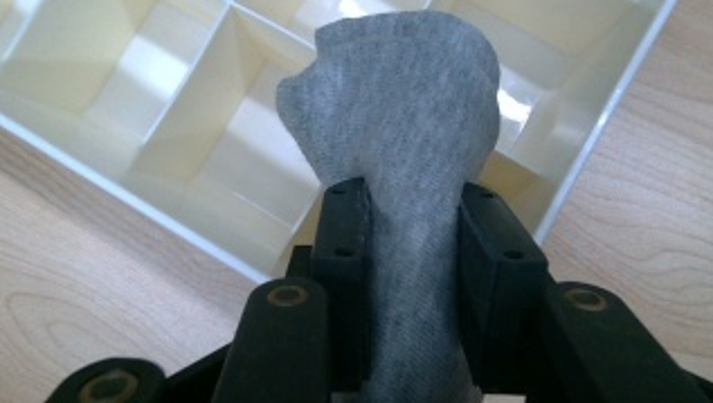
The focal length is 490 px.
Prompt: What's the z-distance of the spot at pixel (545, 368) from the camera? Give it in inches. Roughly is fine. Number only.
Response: 3

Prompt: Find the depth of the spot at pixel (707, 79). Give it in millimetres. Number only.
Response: 195

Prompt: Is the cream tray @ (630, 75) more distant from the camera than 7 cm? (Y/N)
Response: Y

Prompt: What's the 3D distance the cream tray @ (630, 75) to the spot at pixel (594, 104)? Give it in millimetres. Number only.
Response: 12

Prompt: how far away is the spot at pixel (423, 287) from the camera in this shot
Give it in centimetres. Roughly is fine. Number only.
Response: 9

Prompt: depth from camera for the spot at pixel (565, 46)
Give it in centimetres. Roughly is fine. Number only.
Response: 20

